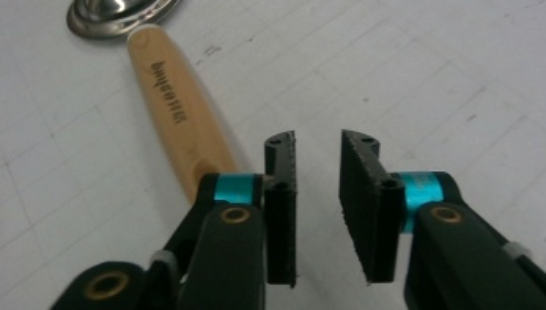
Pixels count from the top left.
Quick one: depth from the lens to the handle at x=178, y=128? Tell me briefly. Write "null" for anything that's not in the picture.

13.3 centimetres.

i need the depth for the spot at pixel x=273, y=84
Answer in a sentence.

I'd estimate 16.4 centimetres.

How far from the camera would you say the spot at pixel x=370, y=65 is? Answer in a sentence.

I'd say 16.0 centimetres.

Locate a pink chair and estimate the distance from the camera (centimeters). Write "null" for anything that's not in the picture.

null

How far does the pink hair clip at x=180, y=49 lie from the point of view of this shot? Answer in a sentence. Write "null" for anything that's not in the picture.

null

